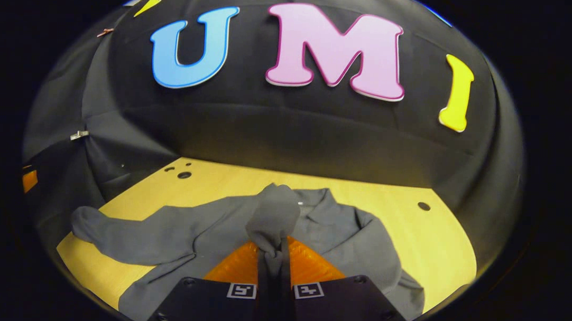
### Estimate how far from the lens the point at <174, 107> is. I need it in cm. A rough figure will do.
About 47 centimeters.

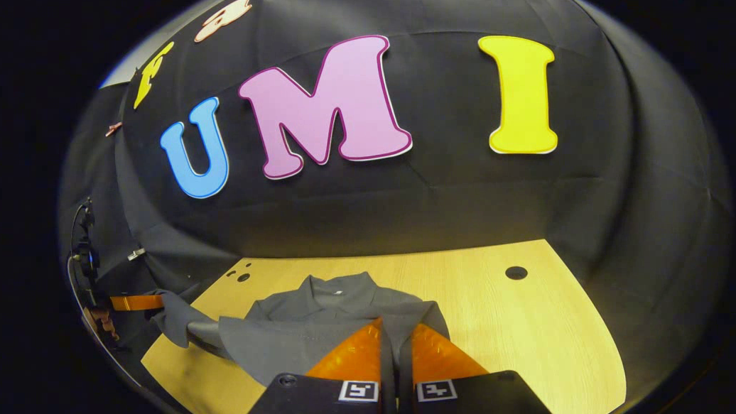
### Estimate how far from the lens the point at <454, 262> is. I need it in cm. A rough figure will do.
About 56 centimeters.

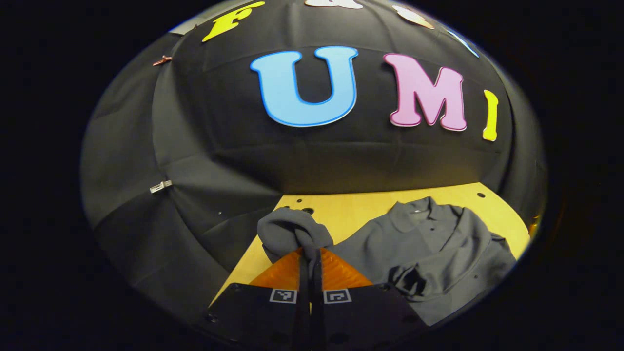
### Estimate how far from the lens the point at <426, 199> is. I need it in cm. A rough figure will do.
About 50 centimeters.

